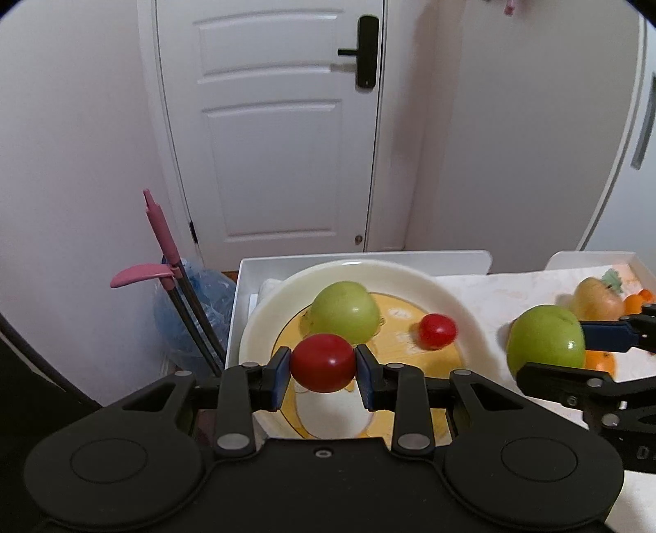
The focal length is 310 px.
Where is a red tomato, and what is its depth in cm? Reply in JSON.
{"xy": [323, 363], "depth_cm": 13.0}
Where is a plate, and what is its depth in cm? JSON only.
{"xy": [262, 311], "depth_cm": 24.2}
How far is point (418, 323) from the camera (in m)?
0.254
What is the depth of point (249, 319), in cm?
23.3
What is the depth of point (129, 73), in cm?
64.7
